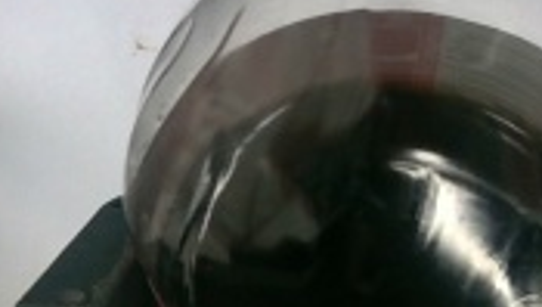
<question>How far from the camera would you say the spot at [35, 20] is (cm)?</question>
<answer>30.1cm.</answer>
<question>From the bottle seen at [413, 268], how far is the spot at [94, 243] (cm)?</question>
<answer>Around 4.2cm, point to point.</answer>
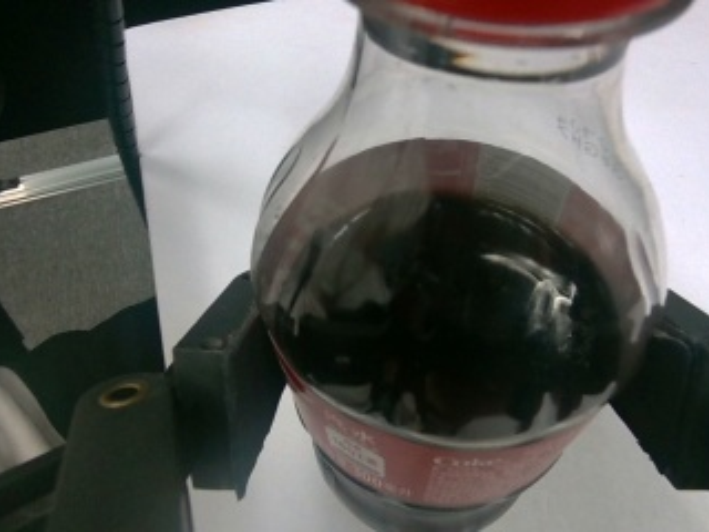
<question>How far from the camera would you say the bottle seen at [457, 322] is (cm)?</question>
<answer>6.0cm.</answer>
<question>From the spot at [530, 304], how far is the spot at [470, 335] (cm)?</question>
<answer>Around 0.9cm, point to point.</answer>
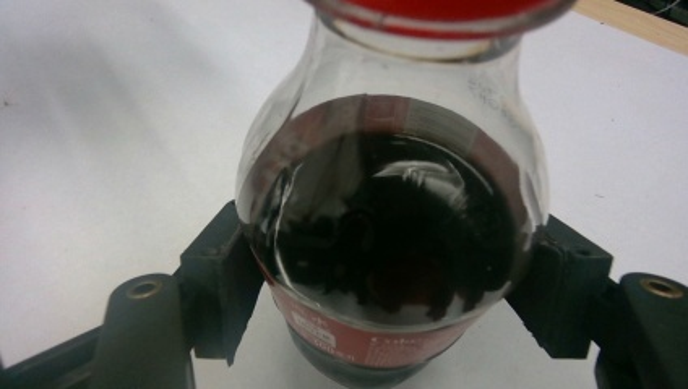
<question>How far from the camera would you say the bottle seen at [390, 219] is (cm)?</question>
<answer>6.1cm.</answer>
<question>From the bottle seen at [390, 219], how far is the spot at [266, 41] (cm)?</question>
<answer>Around 27.9cm, point to point.</answer>
